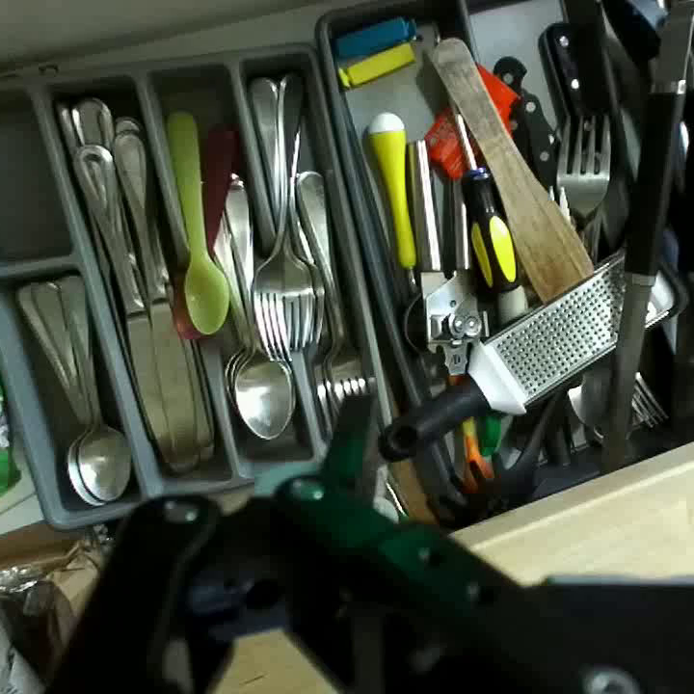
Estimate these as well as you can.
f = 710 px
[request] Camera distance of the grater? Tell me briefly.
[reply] Estimated at 0.558m.
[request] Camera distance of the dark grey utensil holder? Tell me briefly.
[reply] Estimated at 0.493m.
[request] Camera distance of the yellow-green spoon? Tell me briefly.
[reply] Estimated at 0.515m.
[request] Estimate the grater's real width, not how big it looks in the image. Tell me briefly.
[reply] Probably around 0.060m.
